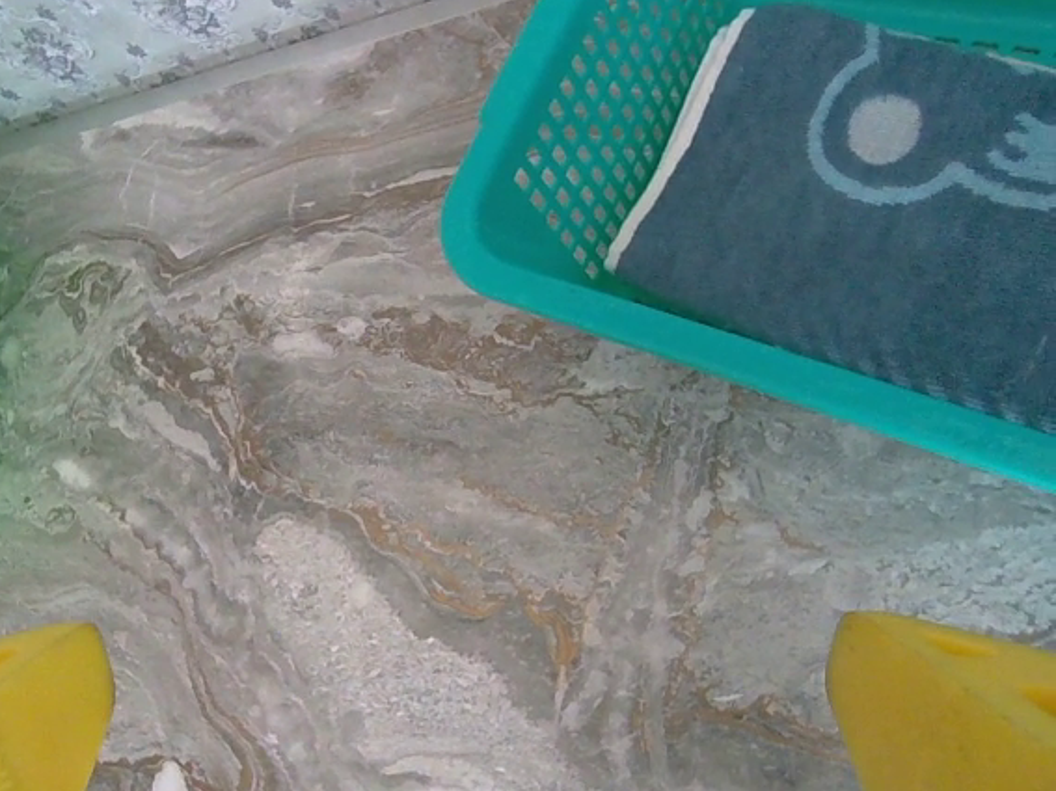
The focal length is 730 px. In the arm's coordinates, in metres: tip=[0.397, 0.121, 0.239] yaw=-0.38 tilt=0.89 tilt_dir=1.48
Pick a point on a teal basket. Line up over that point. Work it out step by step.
Teal basket: at (563, 155)
Spot straight below the gripper: (659, 668)
Offset right in the image ≈ -0.005 m
Offset up in the image ≈ 0.188 m
Image right, in the arm's axes = (cos(yaw), sin(yaw)) = (cos(-0.38), sin(-0.38)) = (0.929, -0.371)
Image up, in the arm's axes = (-sin(yaw), cos(yaw)) = (0.371, 0.929)
Move = offset right × image right + offset up × image up = -0.005 × (0.929, -0.371) + 0.188 × (0.371, 0.929) = (0.065, 0.177) m
Goal = tip + move = (0.397, 0.121) + (0.065, 0.177) = (0.462, 0.298) m
Distance to move = √(0.065² + 0.177²) = 0.189 m
Lined up before moving (within 0.02 m)? 0.189 ≥ 0.02, so no
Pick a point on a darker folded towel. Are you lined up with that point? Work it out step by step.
Darker folded towel: at (870, 248)
Spot straight below the gripper: (659, 668)
Offset right in the image ≈ 0.099 m
Offset up in the image ≈ 0.141 m
Image right, in the arm's axes = (cos(yaw), sin(yaw)) = (cos(-0.38), sin(-0.38)) = (0.929, -0.371)
Image up, in the arm's axes = (-sin(yaw), cos(yaw)) = (0.371, 0.929)
Move = offset right × image right + offset up × image up = 0.099 × (0.929, -0.371) + 0.141 × (0.371, 0.929) = (0.144, 0.094) m
Goal = tip + move = (0.397, 0.121) + (0.144, 0.094) = (0.541, 0.215) m
Distance to move = √(0.144² + 0.094²) = 0.172 m
Lined up (within 0.02 m)? 0.172 ≥ 0.02, so no
